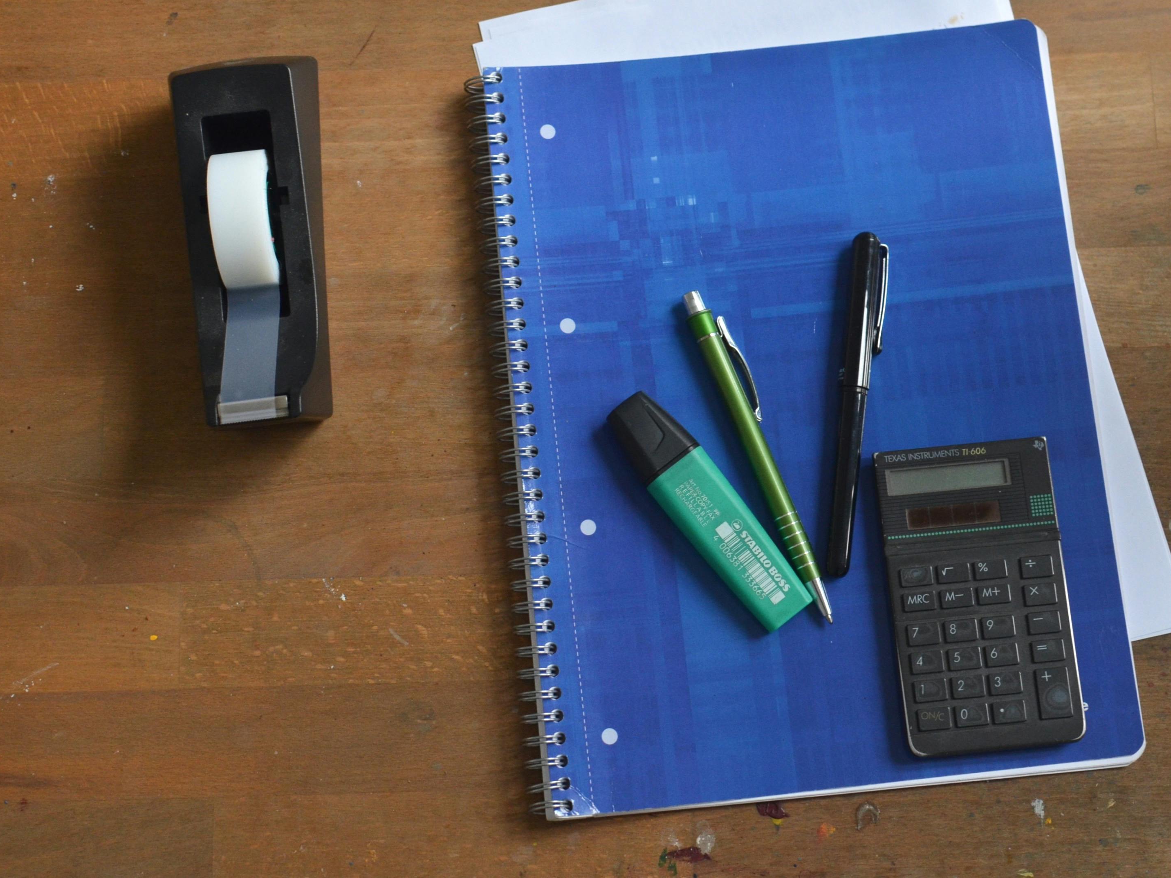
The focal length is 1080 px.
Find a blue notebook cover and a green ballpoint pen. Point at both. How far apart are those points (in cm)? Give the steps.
Blue notebook cover: pixel (776, 281), depth: about 43.4 cm
Green ballpoint pen: pixel (754, 442), depth: about 42.0 cm
Difference across the image: about 6.5 cm
Depth difference = 43.4 - 42.0 = 1.4 cm
Total distance = sqrt(difference across the image^2 + depth difference^2) = sqrt(6.5^2 + 1.4^2) = 6.6 cm
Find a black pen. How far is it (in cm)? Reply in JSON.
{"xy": [858, 387], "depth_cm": 42.0}
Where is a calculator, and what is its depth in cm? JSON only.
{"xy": [980, 596], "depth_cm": 41.6}
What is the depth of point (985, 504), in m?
0.421
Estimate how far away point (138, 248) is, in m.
0.440
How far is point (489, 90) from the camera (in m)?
0.438
